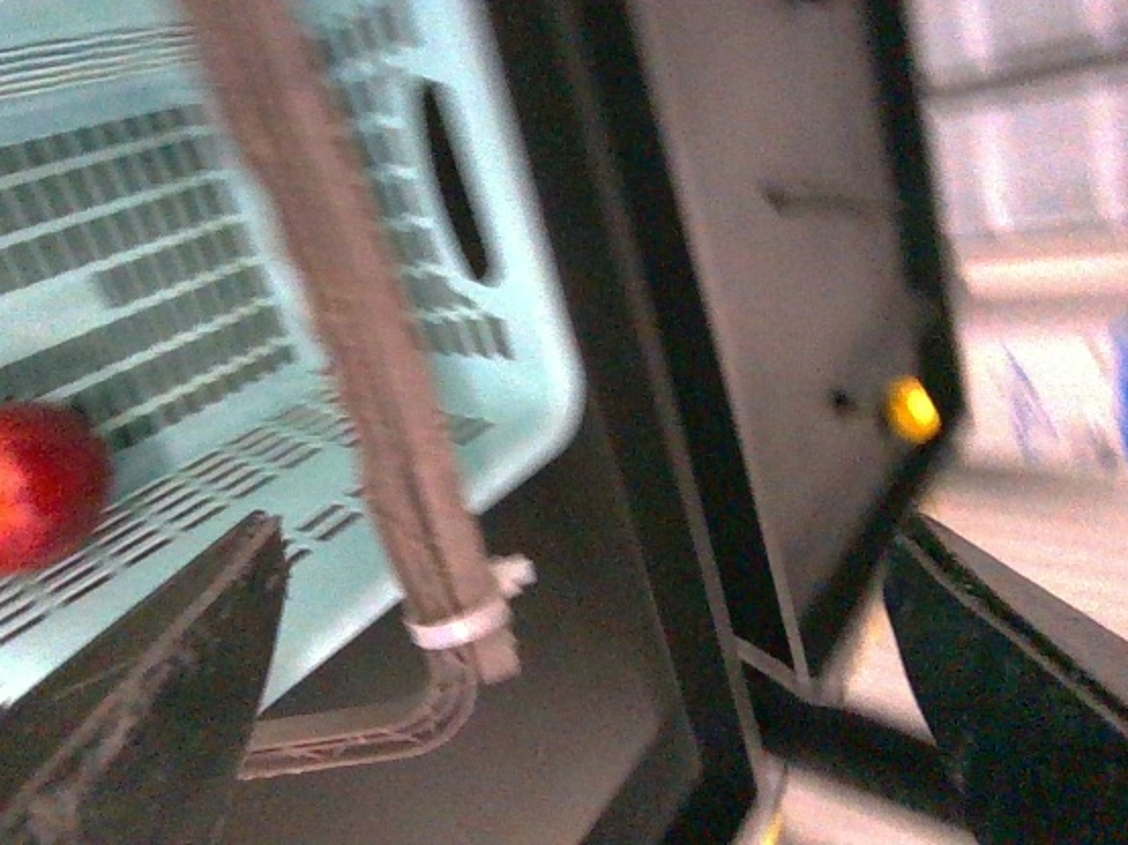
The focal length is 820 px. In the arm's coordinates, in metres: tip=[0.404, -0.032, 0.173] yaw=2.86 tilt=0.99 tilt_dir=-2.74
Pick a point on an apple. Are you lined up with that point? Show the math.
Apple: at (9, 479)
Where the gripper would land if lowered vertically: left of the image
Offset right in the image ≈ 0.057 m
Offset up in the image ≈ -0.026 m
Image right, in the arm's axes = (cos(yaw), sin(yaw)) = (cos(2.86), sin(2.86)) = (-0.961, 0.278)
Image up, in the arm's axes = (-sin(yaw), cos(yaw)) = (-0.278, -0.961)
Move = offset right × image right + offset up × image up = 0.057 × (-0.961, 0.278) + (-0.026) × (-0.278, -0.961) = (-0.048, 0.041) m
Target = tip + move = (0.404, -0.032) + (-0.048, 0.041) = (0.356, 0.009) m
Length of the move = √((-0.048)² + 0.041²) = 0.063 m
Lined up (within 0.02 m)? 0.063 ≥ 0.02, so no
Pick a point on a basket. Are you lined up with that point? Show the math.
Basket: at (68, 243)
Where the gripper would land if lowered vertically: left of the image
Offset right in the image ≈ 0.096 m
Offset up in the image ≈ 0.092 m
Image right, in the arm's axes = (cos(yaw), sin(yaw)) = (cos(2.86), sin(2.86)) = (-0.961, 0.278)
Image up, in the arm's axes = (-sin(yaw), cos(yaw)) = (-0.278, -0.961)
Move = offset right × image right + offset up × image up = 0.096 × (-0.961, 0.278) + 0.092 × (-0.278, -0.961) = (-0.118, -0.062) m
Target = tip + move = (0.404, -0.032) + (-0.118, -0.062) = (0.286, -0.094) m
Length of the move = √((-0.118)² + (-0.062)²) = 0.133 m
Lined up (within 0.02 m)? 0.133 ≥ 0.02, so no
